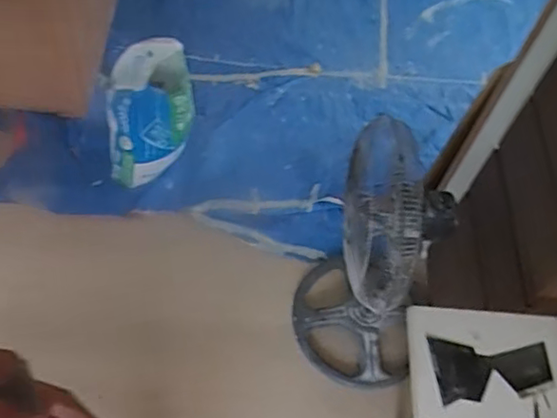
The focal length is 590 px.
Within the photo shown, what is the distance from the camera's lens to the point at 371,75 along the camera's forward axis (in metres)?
2.717

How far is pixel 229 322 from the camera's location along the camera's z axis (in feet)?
6.744

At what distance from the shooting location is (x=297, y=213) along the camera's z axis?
221.0cm

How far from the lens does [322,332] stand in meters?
2.016

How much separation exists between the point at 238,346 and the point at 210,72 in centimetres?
121.4

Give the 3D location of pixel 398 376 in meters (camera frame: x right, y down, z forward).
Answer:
(0.392, 0.547, 1.938)

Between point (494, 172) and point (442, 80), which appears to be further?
point (442, 80)

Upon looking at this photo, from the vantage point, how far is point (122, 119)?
2.008 m

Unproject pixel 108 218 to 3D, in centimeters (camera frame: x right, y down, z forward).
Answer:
(-60.3, 3.5, 211.0)

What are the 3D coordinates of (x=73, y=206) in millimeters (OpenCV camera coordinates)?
(-789, -9, 2288)

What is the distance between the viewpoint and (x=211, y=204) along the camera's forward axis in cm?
220.0

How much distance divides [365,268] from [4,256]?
1328mm

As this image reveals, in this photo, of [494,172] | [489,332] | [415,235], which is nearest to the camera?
[489,332]

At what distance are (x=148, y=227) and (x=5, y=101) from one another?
37.44 inches

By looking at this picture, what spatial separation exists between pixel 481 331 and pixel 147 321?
3.915ft

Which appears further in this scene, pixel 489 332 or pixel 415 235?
pixel 415 235

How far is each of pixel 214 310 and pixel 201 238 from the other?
0.262 meters

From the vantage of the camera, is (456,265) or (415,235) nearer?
(415,235)

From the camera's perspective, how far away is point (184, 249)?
212.0 cm

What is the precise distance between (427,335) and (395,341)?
31.05 inches

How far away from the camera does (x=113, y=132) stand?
6.805 feet

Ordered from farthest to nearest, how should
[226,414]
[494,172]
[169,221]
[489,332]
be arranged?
1. [169,221]
2. [226,414]
3. [494,172]
4. [489,332]

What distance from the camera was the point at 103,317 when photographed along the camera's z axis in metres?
2.051
